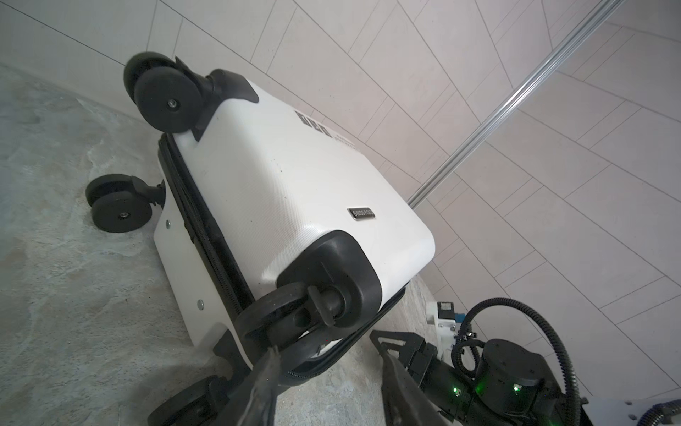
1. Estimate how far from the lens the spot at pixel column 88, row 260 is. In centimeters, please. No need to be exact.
26
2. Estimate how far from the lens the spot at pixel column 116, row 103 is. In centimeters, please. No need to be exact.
44
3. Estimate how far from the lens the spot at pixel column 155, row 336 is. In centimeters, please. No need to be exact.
25
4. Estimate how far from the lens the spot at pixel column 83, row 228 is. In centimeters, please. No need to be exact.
27
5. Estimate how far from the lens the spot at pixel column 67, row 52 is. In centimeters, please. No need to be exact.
40
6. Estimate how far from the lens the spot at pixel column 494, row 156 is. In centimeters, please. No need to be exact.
80
